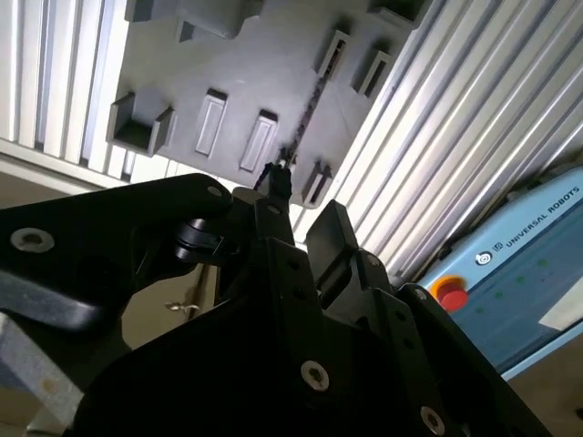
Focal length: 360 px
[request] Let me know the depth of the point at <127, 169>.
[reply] Depth: 35.1 cm.
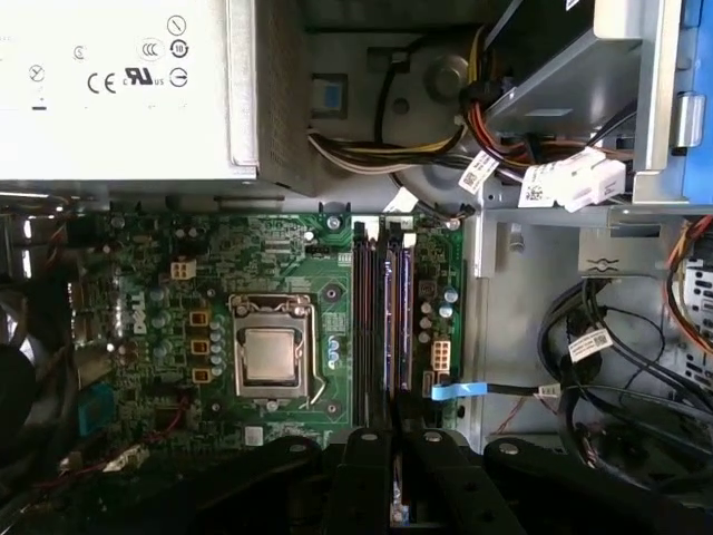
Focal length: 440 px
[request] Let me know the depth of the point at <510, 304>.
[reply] Depth: 29.0 cm.
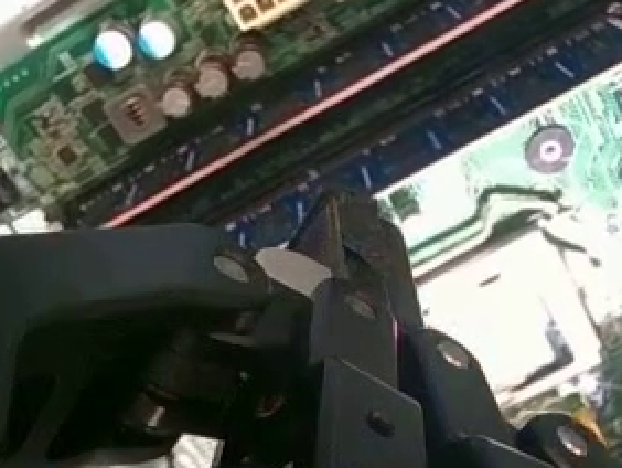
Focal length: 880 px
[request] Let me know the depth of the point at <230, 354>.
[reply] Depth: 10.7 cm.
